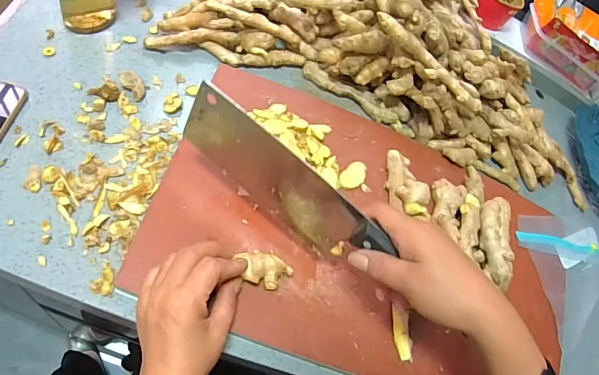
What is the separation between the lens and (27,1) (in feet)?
1.767

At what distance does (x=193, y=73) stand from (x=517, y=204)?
457 mm

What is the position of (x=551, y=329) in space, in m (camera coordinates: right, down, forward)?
(0.335, 0.165, 0.493)

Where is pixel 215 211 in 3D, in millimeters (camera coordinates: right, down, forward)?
(-84, 24, 441)

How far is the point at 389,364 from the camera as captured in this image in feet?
1.358

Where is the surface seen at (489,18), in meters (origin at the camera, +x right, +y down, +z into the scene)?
(0.328, -0.283, 0.667)

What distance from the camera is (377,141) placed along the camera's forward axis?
0.541 m

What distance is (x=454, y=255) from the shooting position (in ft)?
1.067

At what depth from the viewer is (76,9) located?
48.9 cm

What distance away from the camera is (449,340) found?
1.456ft

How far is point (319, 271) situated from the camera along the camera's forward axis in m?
0.442

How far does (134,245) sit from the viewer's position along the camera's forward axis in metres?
0.406

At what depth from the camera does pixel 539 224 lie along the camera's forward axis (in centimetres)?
56.6
